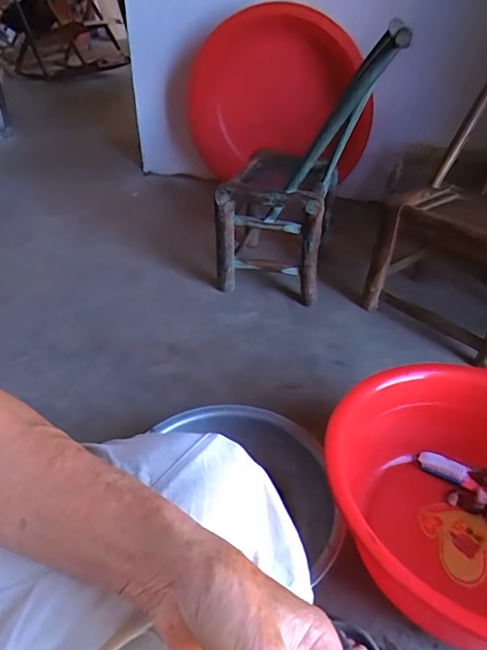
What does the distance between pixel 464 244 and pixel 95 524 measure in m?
1.034

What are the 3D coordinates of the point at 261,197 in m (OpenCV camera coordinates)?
(0.043, -0.299, 1.096)

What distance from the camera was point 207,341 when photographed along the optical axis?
1149 millimetres

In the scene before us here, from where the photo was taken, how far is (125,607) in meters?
0.271

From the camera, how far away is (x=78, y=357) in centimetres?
116.9

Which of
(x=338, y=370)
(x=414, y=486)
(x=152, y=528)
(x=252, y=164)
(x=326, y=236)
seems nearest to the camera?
(x=152, y=528)

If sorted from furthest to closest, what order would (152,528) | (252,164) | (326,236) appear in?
(326,236) > (252,164) > (152,528)

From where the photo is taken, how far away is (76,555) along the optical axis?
0.832 feet

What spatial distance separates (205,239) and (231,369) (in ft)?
2.037

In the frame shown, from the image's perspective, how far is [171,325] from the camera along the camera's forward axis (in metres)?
1.196

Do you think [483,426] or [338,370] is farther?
[338,370]

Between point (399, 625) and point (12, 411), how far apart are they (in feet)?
2.045

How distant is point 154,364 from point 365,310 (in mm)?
572

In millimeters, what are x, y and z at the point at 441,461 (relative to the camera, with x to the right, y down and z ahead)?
(360, 248, 854)

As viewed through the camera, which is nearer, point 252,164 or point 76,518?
point 76,518

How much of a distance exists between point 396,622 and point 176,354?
0.695m

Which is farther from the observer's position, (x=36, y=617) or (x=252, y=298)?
(x=252, y=298)

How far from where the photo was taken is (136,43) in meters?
1.638

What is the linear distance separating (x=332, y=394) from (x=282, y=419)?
21.2 cm

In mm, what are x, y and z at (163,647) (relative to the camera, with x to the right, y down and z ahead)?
(-56, 225, 327)

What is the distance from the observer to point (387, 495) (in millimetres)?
798

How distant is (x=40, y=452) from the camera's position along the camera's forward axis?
275 millimetres

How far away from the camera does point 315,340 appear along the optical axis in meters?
1.173
